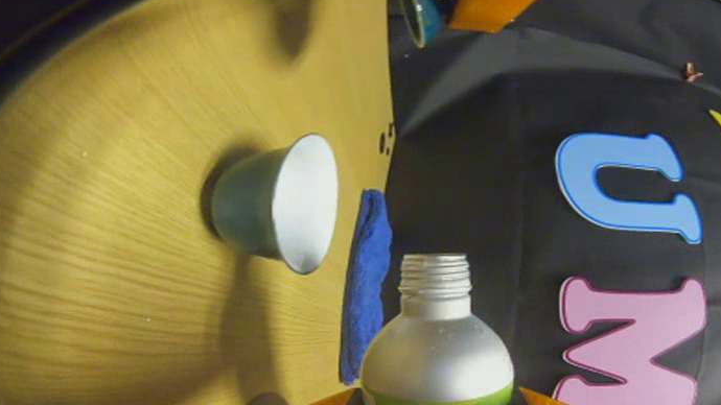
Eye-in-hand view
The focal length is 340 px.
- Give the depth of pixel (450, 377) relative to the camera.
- ~9.6 centimeters.
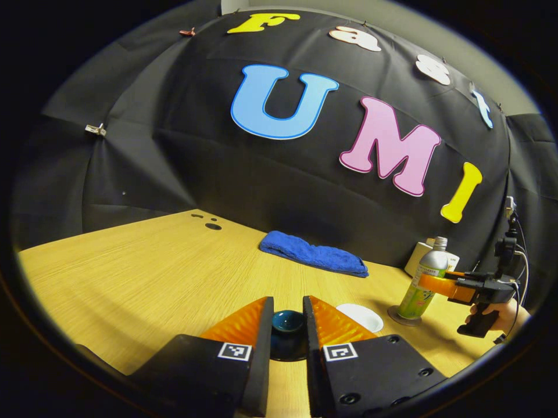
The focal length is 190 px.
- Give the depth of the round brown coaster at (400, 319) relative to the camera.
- ~24.0 centimeters.
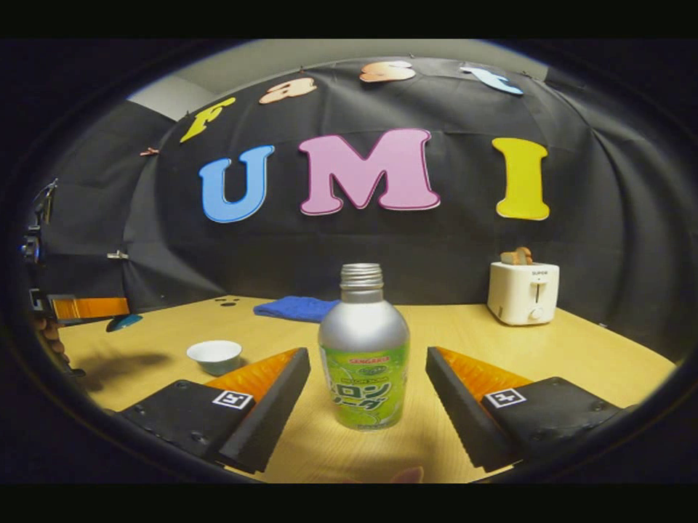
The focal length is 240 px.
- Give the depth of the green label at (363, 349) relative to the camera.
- ~15.6 centimeters.
